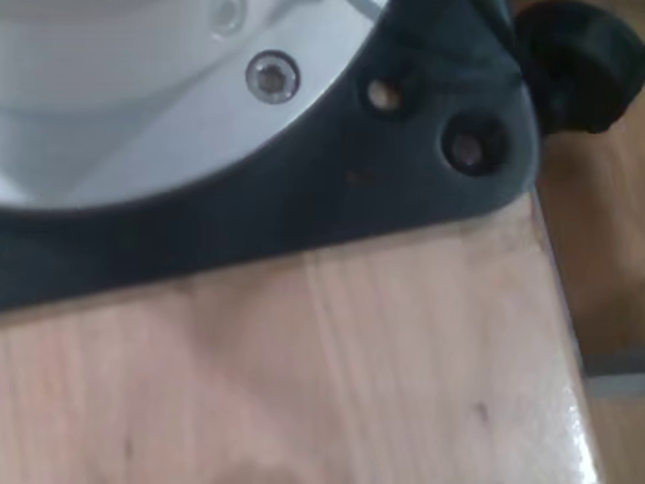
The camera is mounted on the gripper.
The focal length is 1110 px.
Estimate the true distance between pixel (x=294, y=178) and the black base plate located at (x=112, y=242).
=> ~0.032 meters
What's the depth of the black base plate located at (x=112, y=242) in this frame?
=> Roughly 0.180 meters from the viewpoint.
Any idea how far pixel (x=336, y=46) is from pixel (x=471, y=233)?
=> Best guess: 0.041 meters.
If you stretched a string from pixel (x=262, y=136) straight to pixel (x=239, y=279), how long would it be?
=> Approximately 0.026 meters.
